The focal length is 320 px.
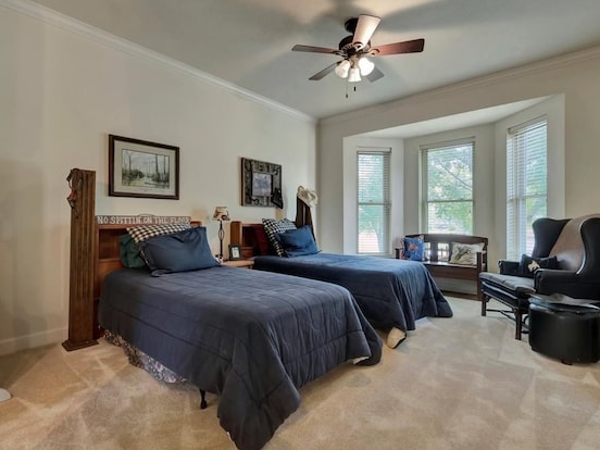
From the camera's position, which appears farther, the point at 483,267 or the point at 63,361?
the point at 483,267

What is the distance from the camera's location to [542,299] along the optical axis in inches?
106

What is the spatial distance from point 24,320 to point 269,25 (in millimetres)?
3262

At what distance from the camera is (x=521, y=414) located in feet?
6.13

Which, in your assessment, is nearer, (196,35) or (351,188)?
(196,35)

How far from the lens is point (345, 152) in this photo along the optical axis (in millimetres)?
5521

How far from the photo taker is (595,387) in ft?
7.15

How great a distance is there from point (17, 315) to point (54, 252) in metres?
0.55

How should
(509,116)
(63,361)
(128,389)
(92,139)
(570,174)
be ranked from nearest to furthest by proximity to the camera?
(128,389) → (63,361) → (92,139) → (570,174) → (509,116)

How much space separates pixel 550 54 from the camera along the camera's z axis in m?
3.56

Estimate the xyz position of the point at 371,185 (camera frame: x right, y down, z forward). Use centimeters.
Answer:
(123, -70, 569)

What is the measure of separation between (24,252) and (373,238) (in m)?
4.70

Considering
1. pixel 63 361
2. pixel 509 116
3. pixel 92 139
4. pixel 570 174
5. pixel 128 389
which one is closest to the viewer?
pixel 128 389

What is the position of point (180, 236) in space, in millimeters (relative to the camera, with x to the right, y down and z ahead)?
(-1116, 104, 2994)

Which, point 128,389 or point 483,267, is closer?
point 128,389

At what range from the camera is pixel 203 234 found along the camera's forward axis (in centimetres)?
318

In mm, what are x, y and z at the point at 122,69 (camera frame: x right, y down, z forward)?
(-1790, -1569, 3154)

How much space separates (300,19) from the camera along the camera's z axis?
2.77 m

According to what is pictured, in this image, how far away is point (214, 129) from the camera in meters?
4.05

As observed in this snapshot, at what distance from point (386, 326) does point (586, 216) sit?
223 cm

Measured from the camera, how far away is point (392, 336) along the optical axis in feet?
9.29

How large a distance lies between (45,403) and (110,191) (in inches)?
74.0

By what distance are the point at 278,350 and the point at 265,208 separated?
3.23 meters
